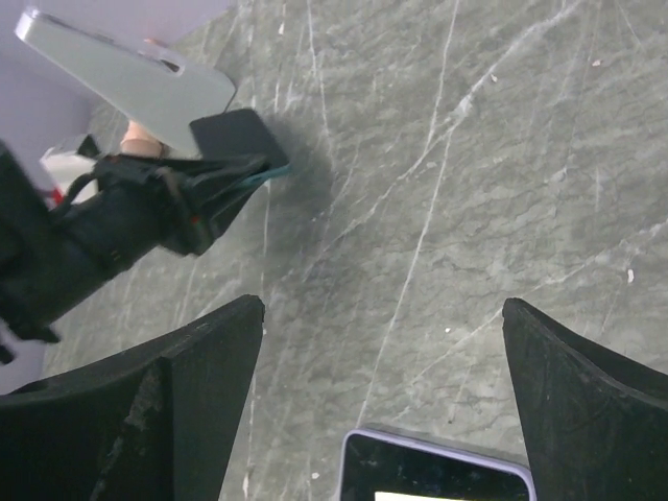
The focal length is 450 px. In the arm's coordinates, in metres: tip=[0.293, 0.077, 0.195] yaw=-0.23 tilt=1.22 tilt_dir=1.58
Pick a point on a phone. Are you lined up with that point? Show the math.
Phone: pixel (397, 467)
Spot straight below the gripper: (547, 342)
Gap right in the image ≈ -0.113 m
Gap up in the image ≈ -0.084 m
Image right, in the arm's axes = (cos(yaw), sin(yaw)) = (cos(-0.23), sin(-0.23)) = (0.974, -0.228)
Image up, in the arm's axes = (-sin(yaw), cos(yaw)) = (0.228, 0.974)
Move = gap right × image right + gap up × image up = -0.113 × (0.974, -0.228) + (-0.084) × (0.228, 0.974) = (-0.129, -0.056) m
New position = tip + move = (0.293, 0.077) + (-0.129, -0.056) = (0.164, 0.021) m
Length of the move = √((-0.129)² + (-0.056)²) = 0.141 m
Lined up (within 0.02 m)? 0.141 ≥ 0.02, so no
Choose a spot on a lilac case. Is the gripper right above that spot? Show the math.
Lilac case: pixel (394, 438)
Spot straight below the gripper: (547, 342)
Gap right in the image ≈ -0.114 m
Gap up in the image ≈ -0.065 m
Image right, in the arm's axes = (cos(yaw), sin(yaw)) = (cos(-0.23), sin(-0.23)) = (0.974, -0.228)
Image up, in the arm's axes = (-sin(yaw), cos(yaw)) = (0.228, 0.974)
Move = gap right × image right + gap up × image up = -0.114 × (0.974, -0.228) + (-0.065) × (0.228, 0.974) = (-0.126, -0.037) m
New position = tip + move = (0.293, 0.077) + (-0.126, -0.037) = (0.167, 0.040) m
Length of the move = √((-0.126)² + (-0.037)²) = 0.131 m
Lined up (within 0.02 m)? 0.131 ≥ 0.02, so no
